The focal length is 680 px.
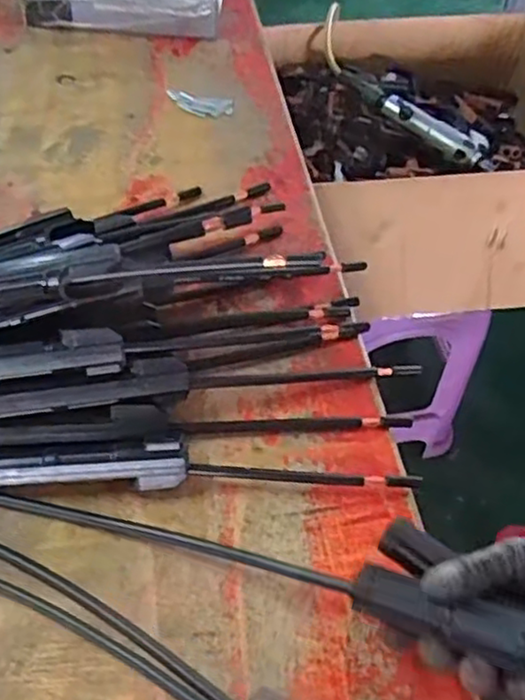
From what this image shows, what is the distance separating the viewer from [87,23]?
2.876 ft

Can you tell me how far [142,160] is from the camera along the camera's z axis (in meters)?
0.736

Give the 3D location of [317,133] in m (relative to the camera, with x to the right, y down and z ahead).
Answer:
(0.082, -0.335, 1.095)

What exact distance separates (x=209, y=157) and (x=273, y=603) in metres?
0.480

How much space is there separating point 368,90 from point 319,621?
0.809m

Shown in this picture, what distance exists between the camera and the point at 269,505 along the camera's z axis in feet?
1.671

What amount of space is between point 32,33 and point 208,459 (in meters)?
0.656

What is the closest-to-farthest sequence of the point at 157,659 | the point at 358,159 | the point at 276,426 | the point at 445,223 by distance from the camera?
the point at 157,659 < the point at 276,426 < the point at 445,223 < the point at 358,159

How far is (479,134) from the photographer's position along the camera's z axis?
108.0cm

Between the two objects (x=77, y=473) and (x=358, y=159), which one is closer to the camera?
(x=77, y=473)

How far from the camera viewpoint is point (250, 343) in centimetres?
58.9

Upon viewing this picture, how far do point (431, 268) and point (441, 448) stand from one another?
63.3cm

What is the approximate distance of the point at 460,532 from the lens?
1.354 m

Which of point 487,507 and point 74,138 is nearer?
point 74,138

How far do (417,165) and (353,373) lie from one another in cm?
53.1

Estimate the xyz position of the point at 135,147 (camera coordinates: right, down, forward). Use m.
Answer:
(-0.140, -0.220, 0.749)

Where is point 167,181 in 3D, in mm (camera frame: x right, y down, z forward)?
(-100, -175, 719)

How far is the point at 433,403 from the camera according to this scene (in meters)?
1.351

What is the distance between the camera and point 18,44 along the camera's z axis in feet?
2.783

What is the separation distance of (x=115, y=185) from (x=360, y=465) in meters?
0.389

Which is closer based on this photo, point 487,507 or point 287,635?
point 287,635

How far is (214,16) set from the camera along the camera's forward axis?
0.861 metres

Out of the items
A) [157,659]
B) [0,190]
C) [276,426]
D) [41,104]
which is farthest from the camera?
[41,104]
